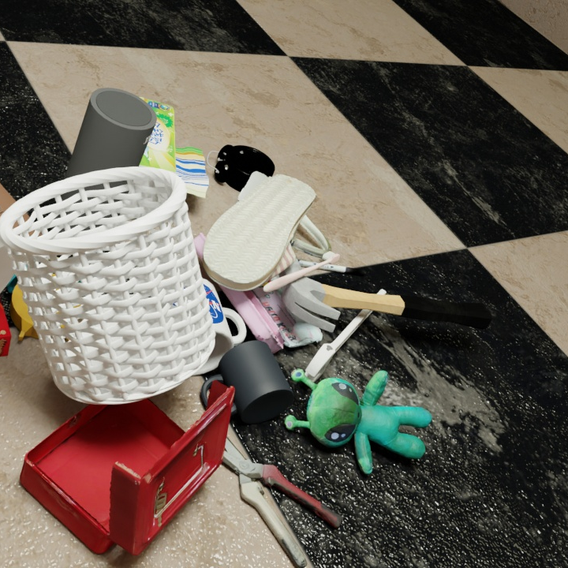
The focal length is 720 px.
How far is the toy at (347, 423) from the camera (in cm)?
92.4
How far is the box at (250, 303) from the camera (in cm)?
104.0
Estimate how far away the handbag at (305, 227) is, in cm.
116.1
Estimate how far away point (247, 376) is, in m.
0.865
